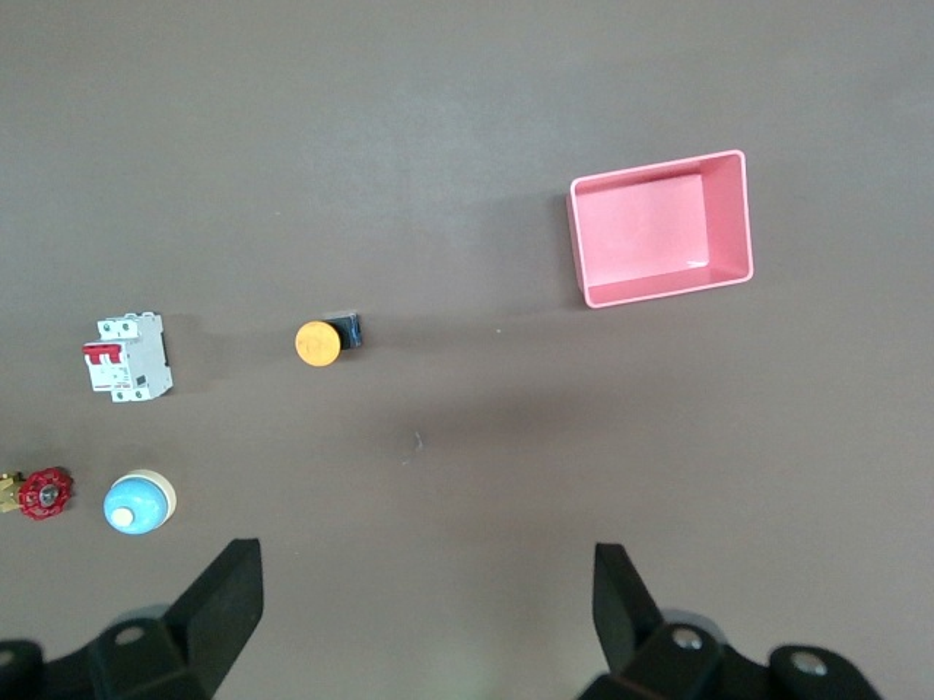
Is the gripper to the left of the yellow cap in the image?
No.
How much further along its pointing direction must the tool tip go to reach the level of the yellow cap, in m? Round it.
Roughly 0.32m.
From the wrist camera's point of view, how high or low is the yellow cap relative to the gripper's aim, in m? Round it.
0.03m up.
